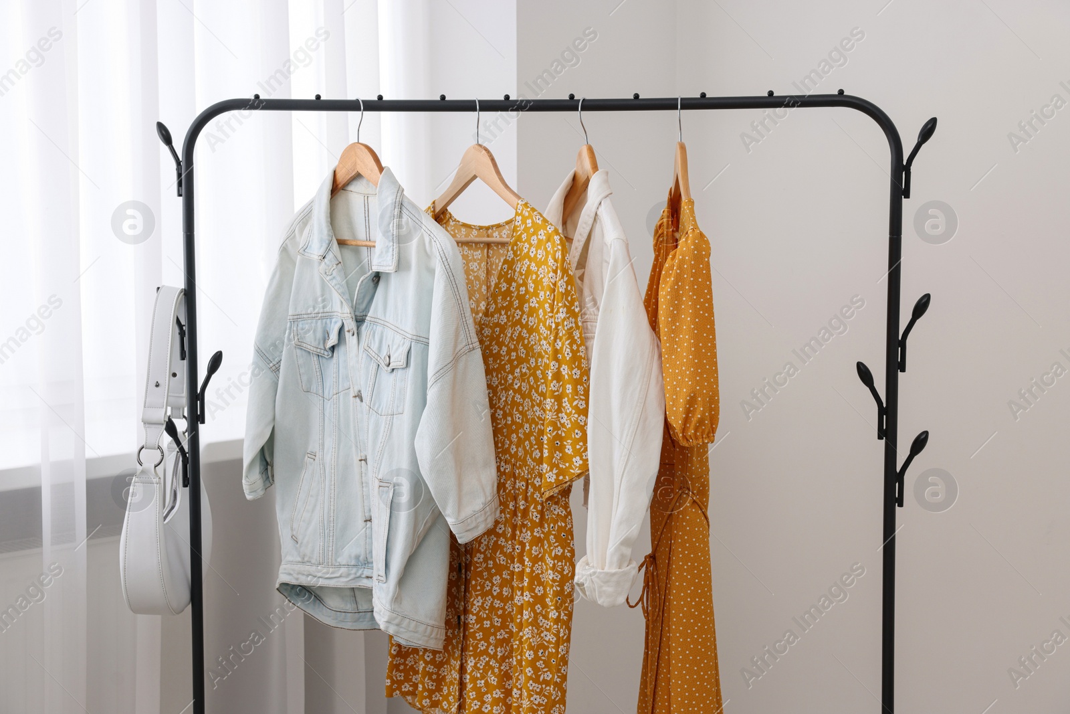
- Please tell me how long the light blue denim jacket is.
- 0.68 m
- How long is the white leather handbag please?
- 0.49 m
